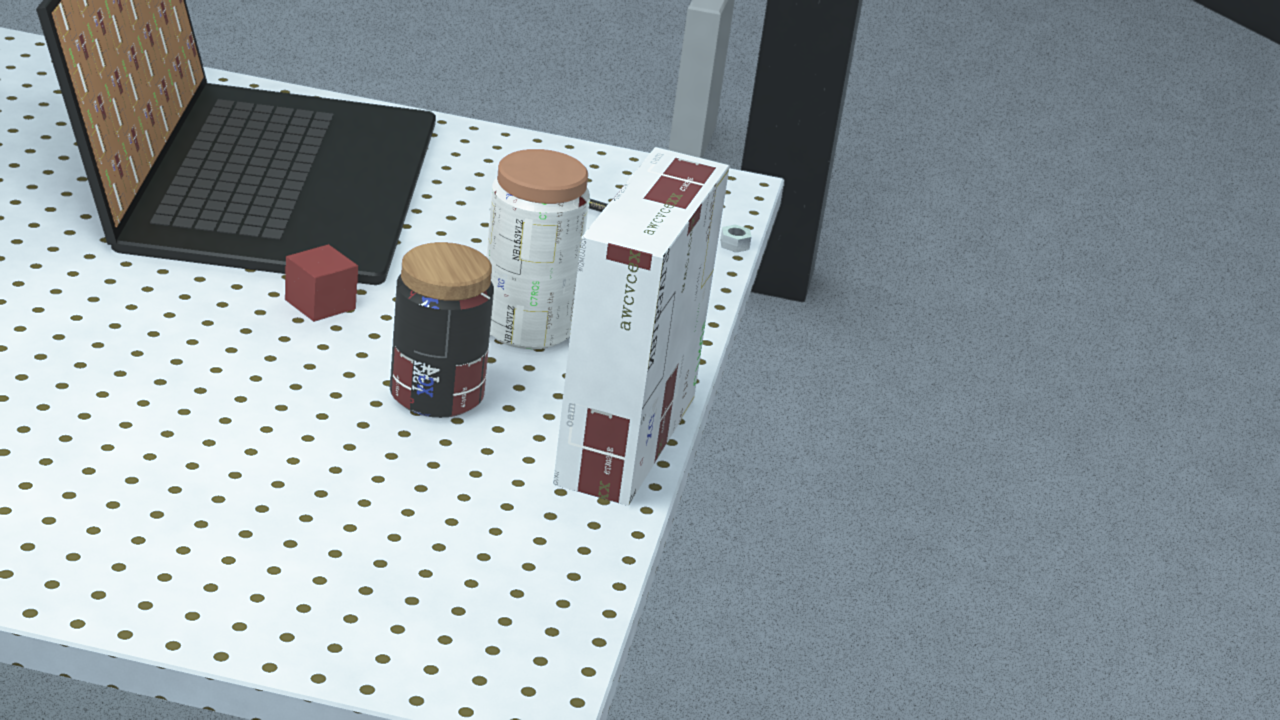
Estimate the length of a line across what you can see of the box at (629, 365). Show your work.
True span ≈ 26.4 cm
Edges: (609, 500), (663, 149)
Apparent span = sqrt((663 - 609)^2 + (500 - 149)^2) = 355 px
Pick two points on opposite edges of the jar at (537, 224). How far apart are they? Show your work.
True span ≈ 16.0 cm
Edges: (526, 348), (544, 149)
Apparent span = sqrt((544 - 526)^2 + (348 - 149)^2) = 200 px
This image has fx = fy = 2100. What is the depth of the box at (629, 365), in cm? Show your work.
Distance from the camera = focal length * true span / apparent span = 2100 * 26.4 / 355 = 156.2 cm
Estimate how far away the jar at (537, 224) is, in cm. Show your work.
Distance from the camera = focal length * true span / apparent span = 2100 * 16.0 / 200 = 168.0 cm
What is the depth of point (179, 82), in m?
1.956
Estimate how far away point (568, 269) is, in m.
1.671
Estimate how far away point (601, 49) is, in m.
3.955
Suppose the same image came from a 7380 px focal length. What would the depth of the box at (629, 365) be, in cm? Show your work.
Distance from the camera = focal length * true span / apparent span = 7380 * 26.4 / 355 = 548.8 cm
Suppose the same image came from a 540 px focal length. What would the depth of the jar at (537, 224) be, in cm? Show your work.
Distance from the camera = focal length * true span / apparent span = 540 * 16.0 / 200 = 43.2 cm
